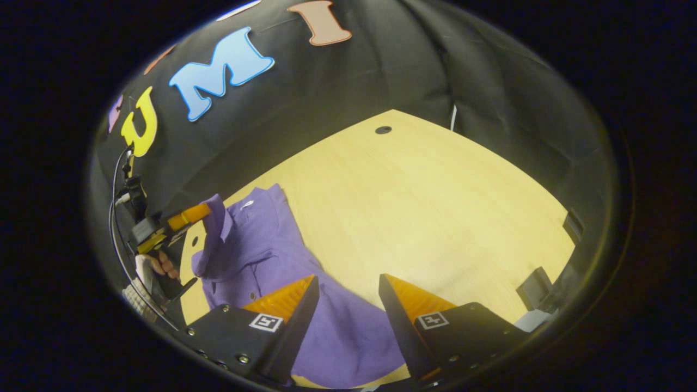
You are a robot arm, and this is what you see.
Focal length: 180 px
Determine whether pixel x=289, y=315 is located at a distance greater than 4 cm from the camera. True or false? True
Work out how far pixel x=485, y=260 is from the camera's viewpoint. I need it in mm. It's about 183 mm away.
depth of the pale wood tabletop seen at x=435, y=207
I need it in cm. The camera is 27.6 cm from the pale wood tabletop seen at x=435, y=207.
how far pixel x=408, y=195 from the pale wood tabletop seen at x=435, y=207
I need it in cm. Roughly 5.9 cm in a straight line.
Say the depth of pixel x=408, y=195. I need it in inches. It's roughly 12.4 in from the lens.
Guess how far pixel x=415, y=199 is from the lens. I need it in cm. That's 30.3 cm.
